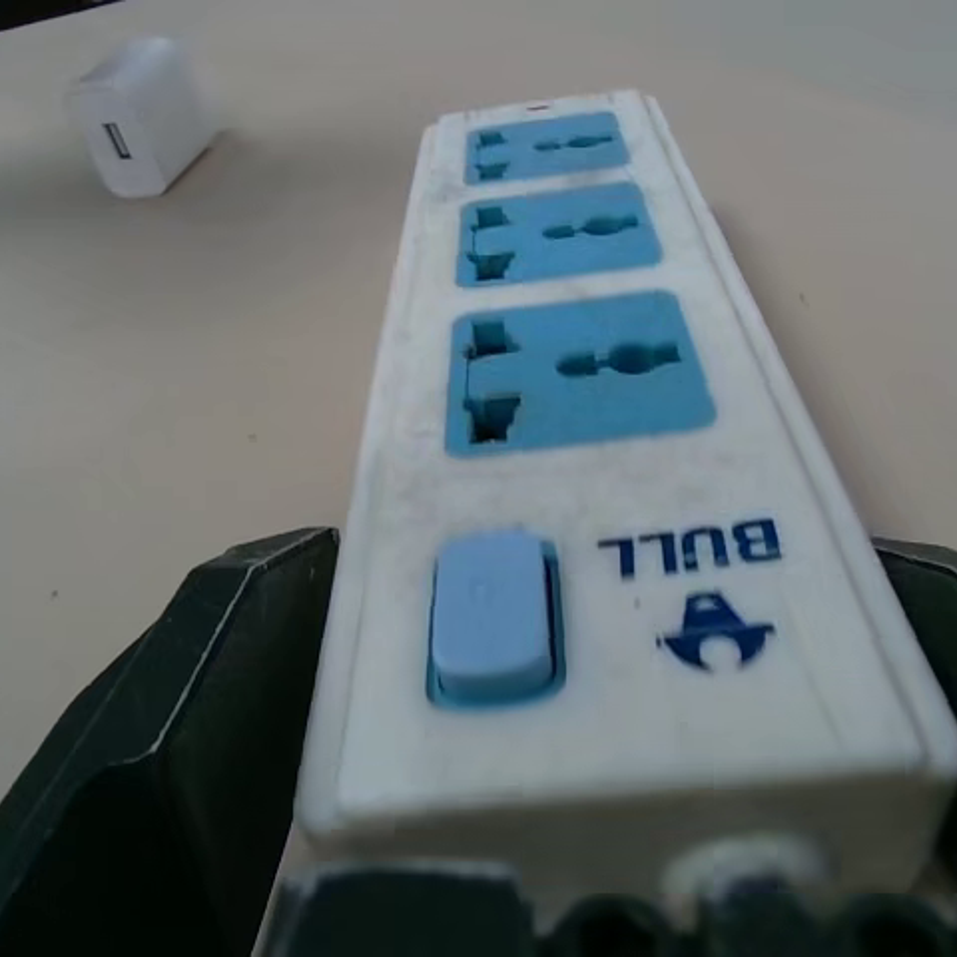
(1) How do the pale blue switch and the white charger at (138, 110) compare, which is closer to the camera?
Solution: pale blue switch
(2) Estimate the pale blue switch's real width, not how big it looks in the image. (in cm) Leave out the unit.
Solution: 1.0
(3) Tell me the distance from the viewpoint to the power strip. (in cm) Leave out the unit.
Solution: 6.9
